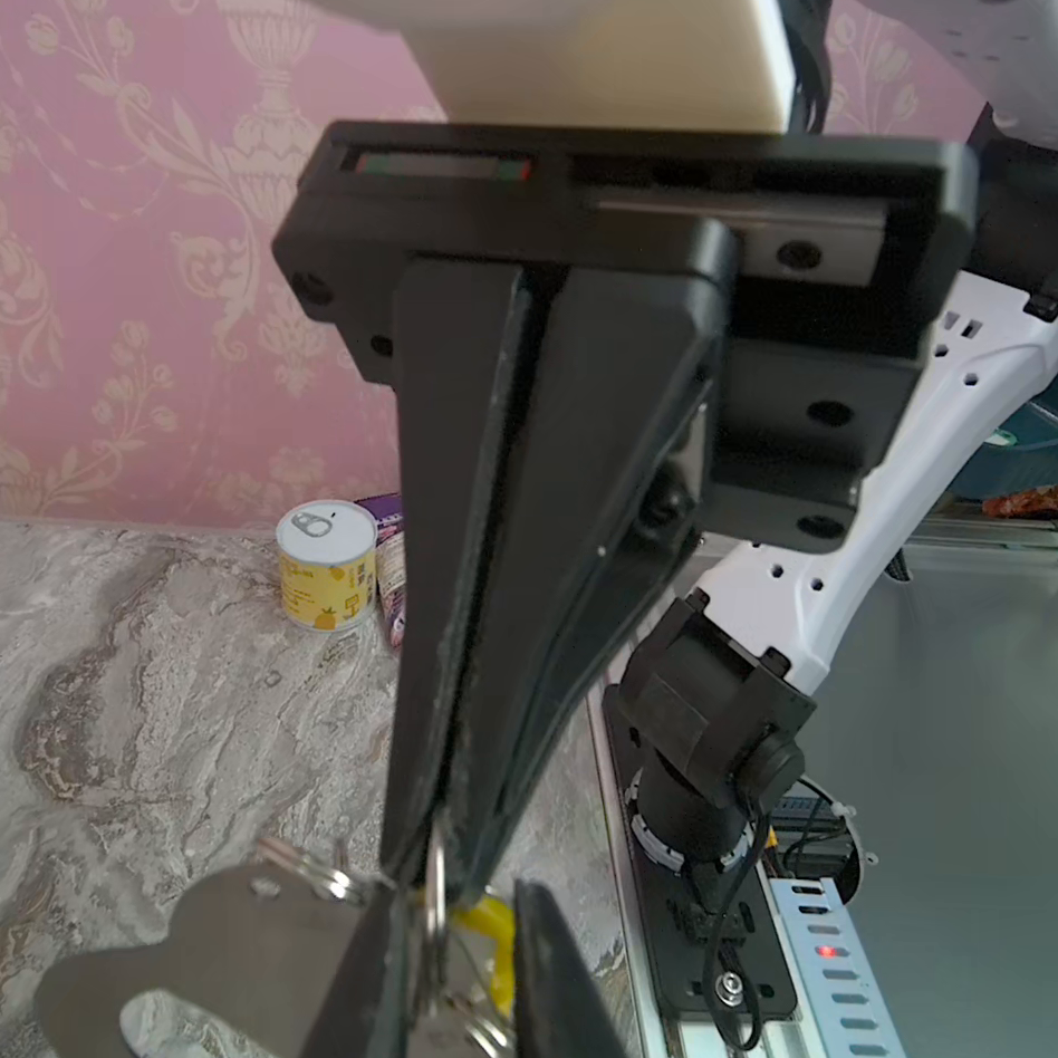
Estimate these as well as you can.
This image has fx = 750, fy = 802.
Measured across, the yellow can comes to 6.8 centimetres.
